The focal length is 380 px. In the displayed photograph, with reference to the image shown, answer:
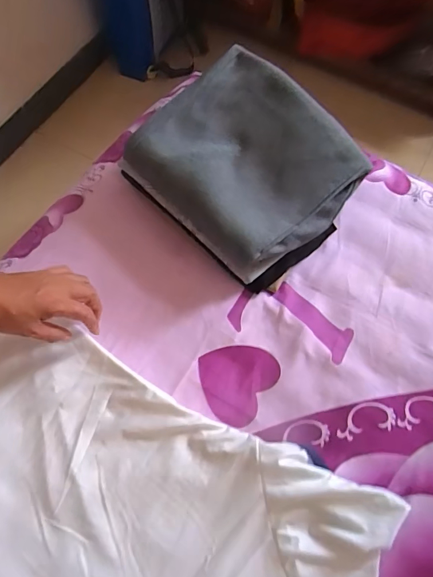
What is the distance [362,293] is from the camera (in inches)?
22.46

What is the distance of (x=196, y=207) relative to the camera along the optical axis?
53.5 cm

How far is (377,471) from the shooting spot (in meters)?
0.486

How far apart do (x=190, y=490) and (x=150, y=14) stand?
1.287 m

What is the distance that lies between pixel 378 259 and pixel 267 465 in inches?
13.43

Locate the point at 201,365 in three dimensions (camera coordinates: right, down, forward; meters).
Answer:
(-0.020, 0.106, 0.530)

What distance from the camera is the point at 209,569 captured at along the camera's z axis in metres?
0.449

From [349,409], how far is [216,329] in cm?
20.8

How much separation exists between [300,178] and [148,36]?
1.021 m

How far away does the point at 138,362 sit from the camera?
1.752 feet

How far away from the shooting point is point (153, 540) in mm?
463

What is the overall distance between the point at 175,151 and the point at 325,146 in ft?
0.662

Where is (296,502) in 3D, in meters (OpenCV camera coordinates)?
(0.097, 0.258, 0.462)

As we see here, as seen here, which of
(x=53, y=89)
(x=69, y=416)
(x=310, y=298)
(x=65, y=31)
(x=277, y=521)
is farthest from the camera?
(x=53, y=89)

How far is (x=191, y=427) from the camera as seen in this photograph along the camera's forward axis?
1.614 feet

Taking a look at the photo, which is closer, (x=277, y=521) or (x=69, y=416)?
(x=277, y=521)

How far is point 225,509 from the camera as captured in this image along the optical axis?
0.466 m

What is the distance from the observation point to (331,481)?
46.3 centimetres

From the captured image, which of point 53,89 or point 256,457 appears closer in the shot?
point 256,457

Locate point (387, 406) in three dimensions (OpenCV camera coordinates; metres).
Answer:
(0.228, 0.158, 0.515)

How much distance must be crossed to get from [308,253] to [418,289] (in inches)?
6.69

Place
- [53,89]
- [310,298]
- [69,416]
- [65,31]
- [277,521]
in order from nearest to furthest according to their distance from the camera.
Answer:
[277,521]
[69,416]
[310,298]
[65,31]
[53,89]

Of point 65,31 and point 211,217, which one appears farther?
point 65,31
